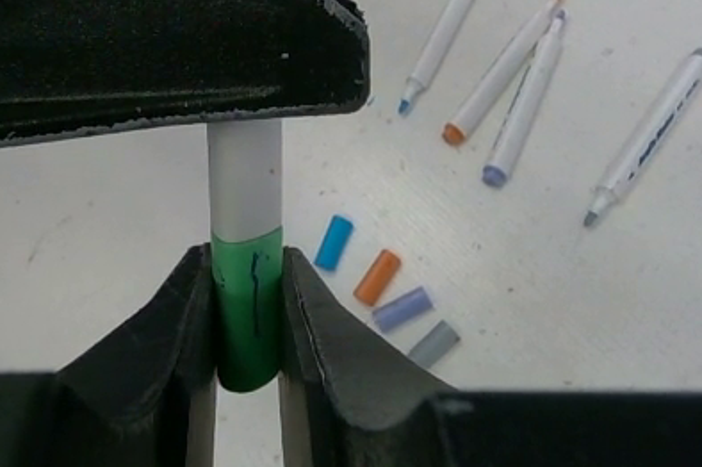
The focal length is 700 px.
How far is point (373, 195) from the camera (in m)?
0.40
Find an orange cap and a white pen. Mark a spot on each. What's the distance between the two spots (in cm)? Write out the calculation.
Orange cap: pixel (387, 261), depth ≈ 37.7 cm
White pen: pixel (644, 143), depth ≈ 35.0 cm
Gap in the image plane ≈ 14.0 cm
Depth gap = 37.7 - 35.0 = 2.7 cm
Total distance = sqrt(gap in the image plane^2 + depth gap^2) = sqrt(14.0^2 + 2.7^2) = 14.3 cm
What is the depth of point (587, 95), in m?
0.38
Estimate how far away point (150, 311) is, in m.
0.10
